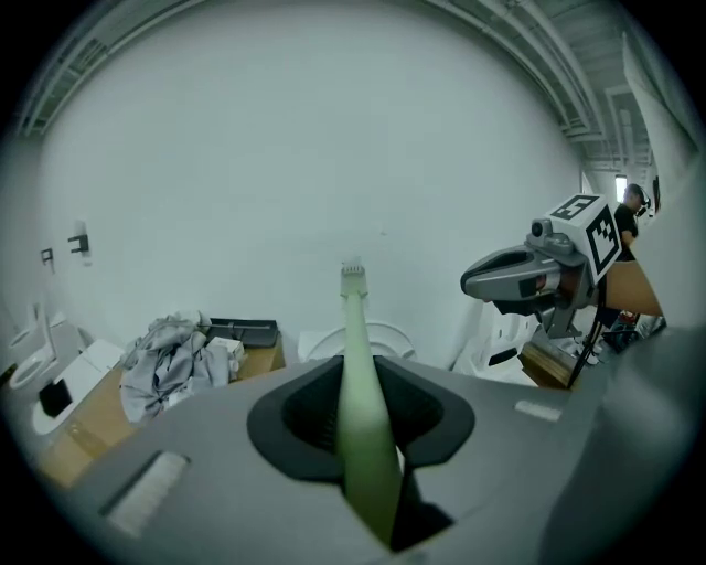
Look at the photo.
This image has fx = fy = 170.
* **front-most of the handle at [360, 376], the spot at [427, 248]:** the handle at [360, 376]
* **camera depth of the spot at [482, 210]:** 24.9 in
* **nearer the camera, the spot at [438, 321] or the spot at [284, 194]:** the spot at [284, 194]
* **distance from camera to the spot at [399, 196]:** 21.8 in
* **the spot at [226, 319] distance from lens:** 19.6 in
* **the spot at [271, 339] distance to camera:** 19.9 in
